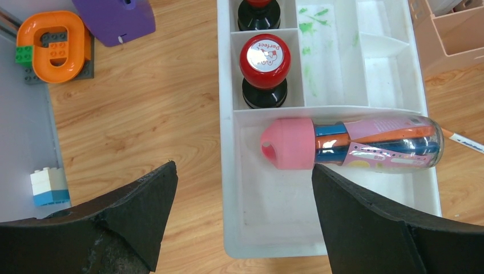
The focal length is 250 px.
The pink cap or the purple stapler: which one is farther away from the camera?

the purple stapler

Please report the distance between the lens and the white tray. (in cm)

21.0 centimeters

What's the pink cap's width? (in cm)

4.3 centimeters

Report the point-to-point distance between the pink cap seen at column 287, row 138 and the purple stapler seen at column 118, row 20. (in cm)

40.3 centimeters

